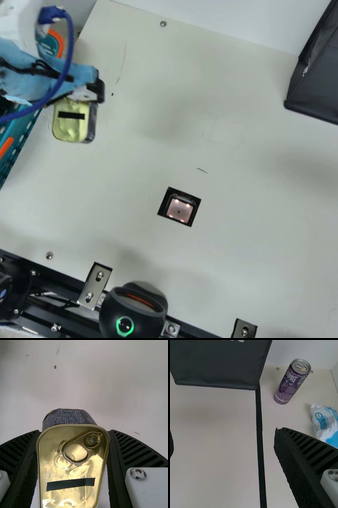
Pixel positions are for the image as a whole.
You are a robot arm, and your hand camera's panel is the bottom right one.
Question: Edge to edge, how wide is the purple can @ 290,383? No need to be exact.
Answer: Something like 55 mm.

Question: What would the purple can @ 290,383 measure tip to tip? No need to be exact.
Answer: 154 mm, roughly.

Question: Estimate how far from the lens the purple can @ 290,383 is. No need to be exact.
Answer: Around 424 mm.

